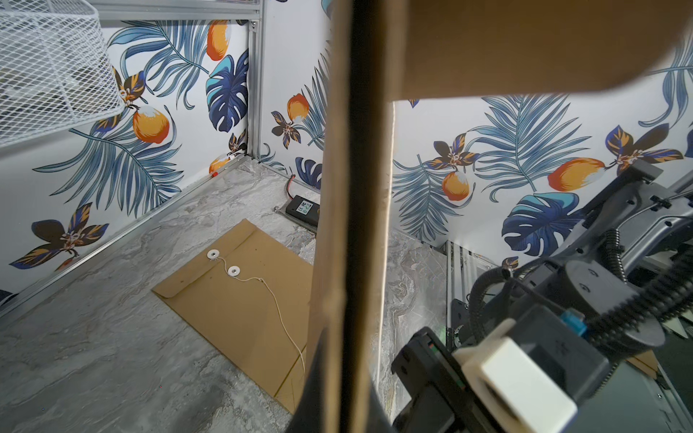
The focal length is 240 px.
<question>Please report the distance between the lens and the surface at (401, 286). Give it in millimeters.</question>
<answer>approximately 619 millimeters</answer>
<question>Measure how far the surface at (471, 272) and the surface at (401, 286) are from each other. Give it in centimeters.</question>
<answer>approximately 25.3 centimeters</answer>
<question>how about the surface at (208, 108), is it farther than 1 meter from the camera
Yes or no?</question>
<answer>no</answer>
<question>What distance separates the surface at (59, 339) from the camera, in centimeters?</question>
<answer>approximately 37.5 centimeters</answer>
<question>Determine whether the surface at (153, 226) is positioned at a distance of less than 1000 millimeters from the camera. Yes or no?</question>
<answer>yes</answer>
